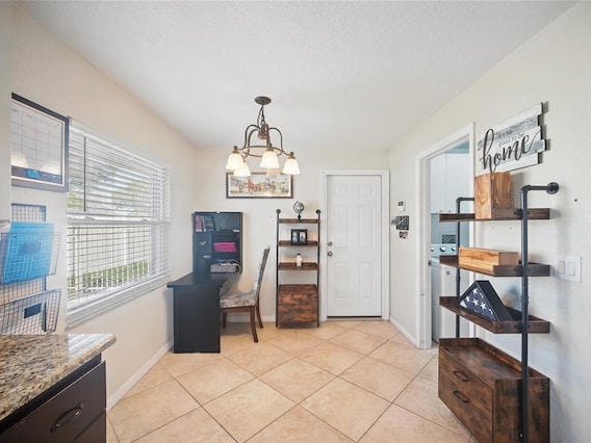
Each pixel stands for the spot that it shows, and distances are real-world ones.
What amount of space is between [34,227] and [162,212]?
147cm

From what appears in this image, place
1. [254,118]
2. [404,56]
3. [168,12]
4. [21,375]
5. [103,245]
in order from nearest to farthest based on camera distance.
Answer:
[21,375] → [168,12] → [404,56] → [103,245] → [254,118]

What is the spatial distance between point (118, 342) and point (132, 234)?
2.86 ft

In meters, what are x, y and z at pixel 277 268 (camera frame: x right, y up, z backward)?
(-0.23, -0.62, -3.38)

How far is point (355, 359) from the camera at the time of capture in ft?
8.27

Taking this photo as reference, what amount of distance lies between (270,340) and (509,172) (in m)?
2.69

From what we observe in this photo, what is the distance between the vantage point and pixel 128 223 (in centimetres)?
220

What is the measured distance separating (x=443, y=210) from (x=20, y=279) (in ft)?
11.9

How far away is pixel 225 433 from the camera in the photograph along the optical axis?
64.7 inches

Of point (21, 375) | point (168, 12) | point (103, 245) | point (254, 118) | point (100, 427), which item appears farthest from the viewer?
point (254, 118)

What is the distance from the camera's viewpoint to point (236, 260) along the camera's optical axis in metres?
3.42

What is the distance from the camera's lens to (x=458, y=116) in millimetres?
2069

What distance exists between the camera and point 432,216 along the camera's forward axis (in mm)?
3460

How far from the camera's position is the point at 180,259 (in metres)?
3.07

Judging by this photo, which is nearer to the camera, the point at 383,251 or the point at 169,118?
the point at 169,118

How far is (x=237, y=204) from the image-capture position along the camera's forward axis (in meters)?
3.53

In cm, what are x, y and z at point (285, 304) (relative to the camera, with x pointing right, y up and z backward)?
(-12, -104, -322)

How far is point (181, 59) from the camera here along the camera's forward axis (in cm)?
163

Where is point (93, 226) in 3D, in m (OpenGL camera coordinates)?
(-1.42, -0.03, -1.83)

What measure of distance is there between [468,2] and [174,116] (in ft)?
7.82

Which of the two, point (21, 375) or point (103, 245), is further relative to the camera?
point (103, 245)

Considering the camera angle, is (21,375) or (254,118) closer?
(21,375)

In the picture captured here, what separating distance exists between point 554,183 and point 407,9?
112cm
